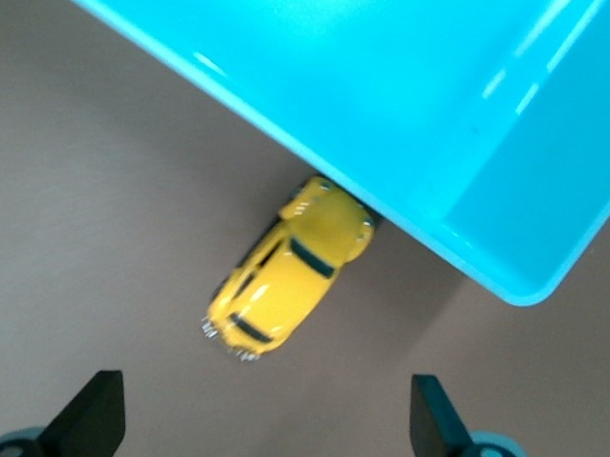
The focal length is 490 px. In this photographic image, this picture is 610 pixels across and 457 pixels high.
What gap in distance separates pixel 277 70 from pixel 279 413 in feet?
0.68

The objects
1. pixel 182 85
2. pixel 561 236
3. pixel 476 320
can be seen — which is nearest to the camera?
pixel 561 236

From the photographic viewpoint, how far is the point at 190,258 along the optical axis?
28.4cm

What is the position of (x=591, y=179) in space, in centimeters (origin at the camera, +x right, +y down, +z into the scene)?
(12.2, -2.1, 20.6)

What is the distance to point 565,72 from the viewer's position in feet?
0.89

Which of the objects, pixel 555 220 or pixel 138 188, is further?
pixel 138 188

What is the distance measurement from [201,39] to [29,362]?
21.1 centimetres

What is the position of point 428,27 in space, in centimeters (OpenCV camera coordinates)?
(7.0, -11.4, 27.1)

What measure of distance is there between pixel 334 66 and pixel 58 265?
19.2 centimetres

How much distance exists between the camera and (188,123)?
26.9 centimetres

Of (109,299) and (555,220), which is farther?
(109,299)

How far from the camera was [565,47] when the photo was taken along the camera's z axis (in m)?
0.28

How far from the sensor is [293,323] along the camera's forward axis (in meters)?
0.27

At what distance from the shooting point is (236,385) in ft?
0.99

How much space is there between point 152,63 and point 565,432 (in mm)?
349

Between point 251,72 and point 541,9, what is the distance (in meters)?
0.17

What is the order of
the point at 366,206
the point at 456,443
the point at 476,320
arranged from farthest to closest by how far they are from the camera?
the point at 476,320
the point at 366,206
the point at 456,443

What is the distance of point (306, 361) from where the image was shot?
304 mm

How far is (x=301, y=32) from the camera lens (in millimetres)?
265

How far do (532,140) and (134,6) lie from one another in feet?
0.73

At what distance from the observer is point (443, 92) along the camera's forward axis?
0.916 feet

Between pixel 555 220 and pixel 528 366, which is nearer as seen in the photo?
pixel 555 220

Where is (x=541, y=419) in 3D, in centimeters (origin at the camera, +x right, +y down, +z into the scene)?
(15.6, 12.6, 32.7)
